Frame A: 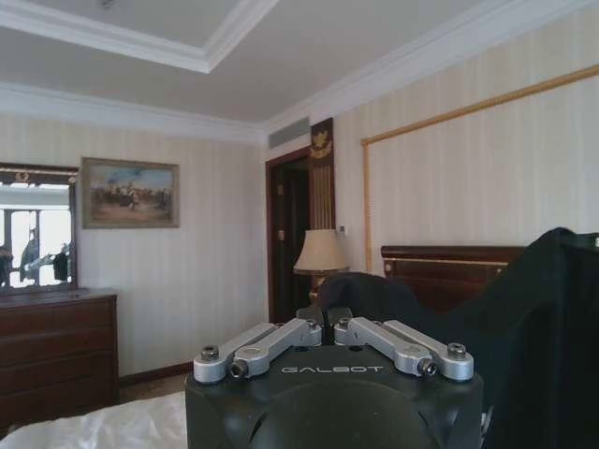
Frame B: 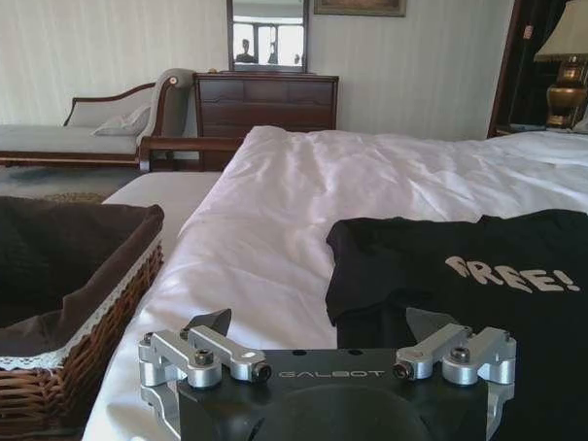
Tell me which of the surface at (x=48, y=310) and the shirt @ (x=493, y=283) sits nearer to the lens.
shirt @ (x=493, y=283)
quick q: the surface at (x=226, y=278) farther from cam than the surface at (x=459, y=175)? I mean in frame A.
yep
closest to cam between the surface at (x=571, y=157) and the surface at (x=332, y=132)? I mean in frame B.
surface at (x=571, y=157)
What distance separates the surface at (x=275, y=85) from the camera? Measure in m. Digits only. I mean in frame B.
3.04
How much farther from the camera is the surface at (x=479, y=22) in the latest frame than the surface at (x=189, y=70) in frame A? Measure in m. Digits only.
0.75
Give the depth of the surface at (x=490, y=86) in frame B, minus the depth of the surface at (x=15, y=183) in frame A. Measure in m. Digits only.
0.81
